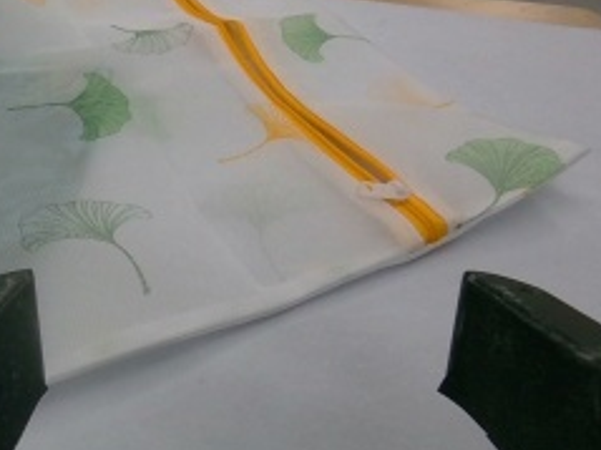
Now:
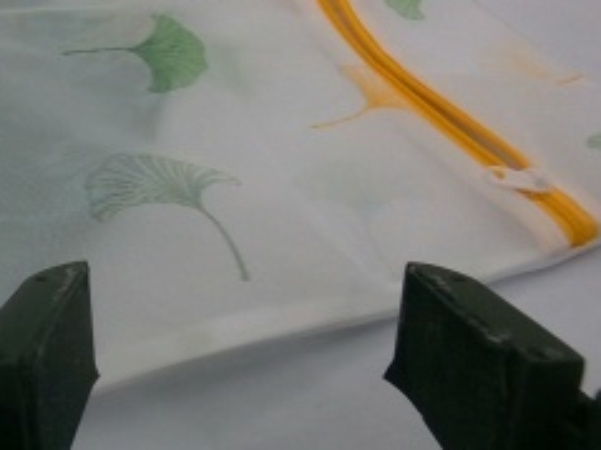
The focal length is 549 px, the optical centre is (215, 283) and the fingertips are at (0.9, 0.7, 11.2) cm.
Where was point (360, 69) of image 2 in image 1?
[265, 106]
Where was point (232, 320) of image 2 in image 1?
[134, 329]
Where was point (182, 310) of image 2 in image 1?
[93, 323]
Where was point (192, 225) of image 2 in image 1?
[107, 252]
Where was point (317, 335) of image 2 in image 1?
[207, 334]
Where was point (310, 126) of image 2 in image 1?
[218, 160]
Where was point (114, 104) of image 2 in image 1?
[48, 150]
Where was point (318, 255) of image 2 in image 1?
[213, 268]
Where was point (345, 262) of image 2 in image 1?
[237, 272]
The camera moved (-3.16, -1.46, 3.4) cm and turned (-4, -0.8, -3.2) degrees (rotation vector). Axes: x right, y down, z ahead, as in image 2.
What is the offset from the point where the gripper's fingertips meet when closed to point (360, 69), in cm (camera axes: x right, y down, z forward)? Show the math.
Same point in image 1: (265, 106)
Lens distortion: small
With the camera's turn undone = (265, 106) rotated by (4, 0.8, 3.2) degrees = (285, 66)
Shift in x = 285 − 360 = -75 px
Pixels from centre = 285 − 215 = 70 px
Depth = (focal length × move right − pixels from centre × move ahead) / shift = (549 × (-3.16) − 70 × 3.4) / (-75) = (-1734.84 − 238) / (-75) = -1972.84 / (-75) = 26.3 cm
Right of the camera ≈ 7.0 cm
Down from the camera ≈ -10.4 cm
Offset = (right, down, depth) − fingertips = (7.0, -10.4, 26.3) − (0.9, 0.7, 11.2) = (6.1, -11.1, 15.1) cm
Between the fingers? no
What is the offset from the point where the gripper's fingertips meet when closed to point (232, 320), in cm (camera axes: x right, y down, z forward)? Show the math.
Same point in image 1: (134, 329)
Lens distortion: small
With the camera's turn undone = (134, 329) rotated by (4, 0.8, 3.2) degrees = (141, 286)
Shift in x = 141 − 232 = -91 px
Pixels from centre = 141 − 215 = -74 px
Depth = (focal length × move right − pixels from centre × move ahead) / shift = (549 × (-3.16) − (-74) × 3.4) / (-91) = (-1734.84 − (-251.6)) / (-91) = -1483.24 / (-91) = 16.3 cm
Right of the camera = (x − centre x) × depth / focal length = (232 − 215) × 16.3 / 549 = 0.5 cm
Down from the camera = (y − centre y) × depth / focal length = (320 − 283) × 16.3 / 549 = 1.1 cm
Offset = (right, down, depth) − fingertips = (0.5, 1.1, 16.3) − (0.9, 0.7, 11.2) = (-0.4, 0.4, 5.1) cm
Between the fingers? no
